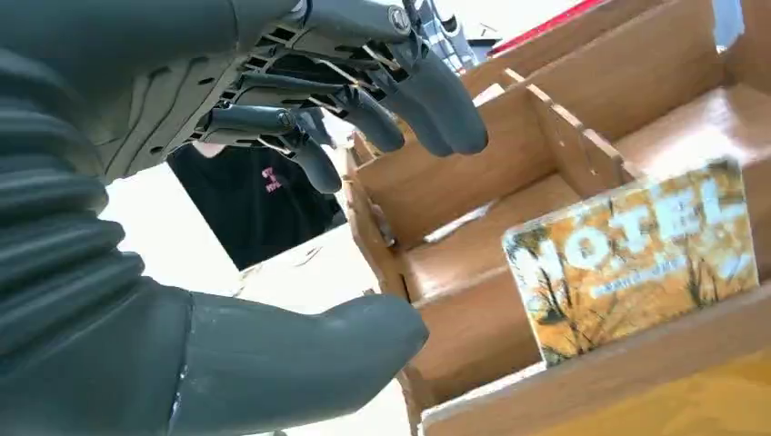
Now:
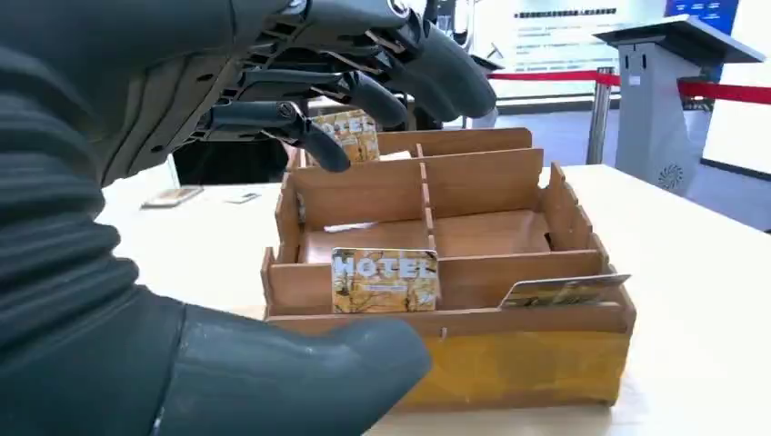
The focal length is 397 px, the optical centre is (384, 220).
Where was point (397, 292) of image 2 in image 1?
[668, 274]
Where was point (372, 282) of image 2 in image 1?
[608, 276]
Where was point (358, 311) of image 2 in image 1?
[595, 343]
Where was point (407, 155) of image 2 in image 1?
[500, 89]
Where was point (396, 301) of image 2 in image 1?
[670, 294]
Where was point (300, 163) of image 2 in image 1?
[357, 162]
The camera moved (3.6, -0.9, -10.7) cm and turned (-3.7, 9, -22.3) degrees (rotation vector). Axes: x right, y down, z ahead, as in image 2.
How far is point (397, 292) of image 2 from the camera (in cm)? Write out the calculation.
In image 1: (668, 274)
Lens distortion: small
Without the rotation = (668, 274) rotated by (3.7, -9, 22.3) degrees = (549, 327)
Parallax in x = 549 - 397 = 152 px
Pixels from centre = 549 - 384 = 165 px
Depth = (focal length * move right - pixels from centre * move ahead) / parallax = (397 * 3.6 - 165 * (-10.7)) / 152 = (1429.2 - (-1765.5)) / 152 = 3194.7 / 152 = 21.0 cm
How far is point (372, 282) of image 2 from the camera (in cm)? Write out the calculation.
In image 1: (608, 276)
Lens distortion: small
Without the rotation = (608, 276) rotated by (3.7, -9, 22.3) degrees = (502, 311)
Parallax in x = 502 - 372 = 130 px
Pixels from centre = 502 - 384 = 118 px
Depth = (focal length * move right - pixels from centre * move ahead) / parallax = (397 * 3.6 - 118 * (-10.7)) / 130 = (1429.2 - (-1262.6)) / 130 = 2691.8 / 130 = 20.7 cm
